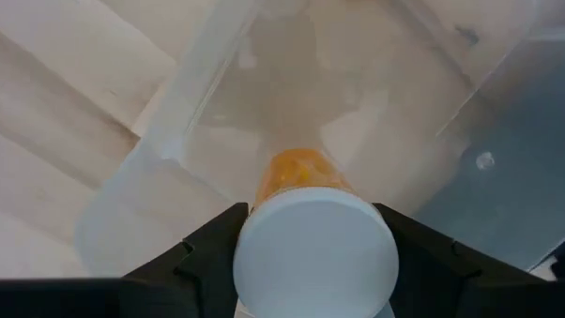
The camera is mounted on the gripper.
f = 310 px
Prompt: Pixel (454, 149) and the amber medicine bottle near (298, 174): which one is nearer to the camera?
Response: The amber medicine bottle near (298, 174)

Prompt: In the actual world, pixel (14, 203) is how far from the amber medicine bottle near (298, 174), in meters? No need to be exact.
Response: Approximately 0.18 m

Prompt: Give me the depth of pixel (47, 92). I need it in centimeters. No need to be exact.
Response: Approximately 16 cm

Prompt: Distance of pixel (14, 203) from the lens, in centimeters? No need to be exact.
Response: Approximately 18 cm

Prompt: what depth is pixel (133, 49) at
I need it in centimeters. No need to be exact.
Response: Approximately 15 cm

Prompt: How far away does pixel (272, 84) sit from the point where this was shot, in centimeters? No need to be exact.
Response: Approximately 16 cm

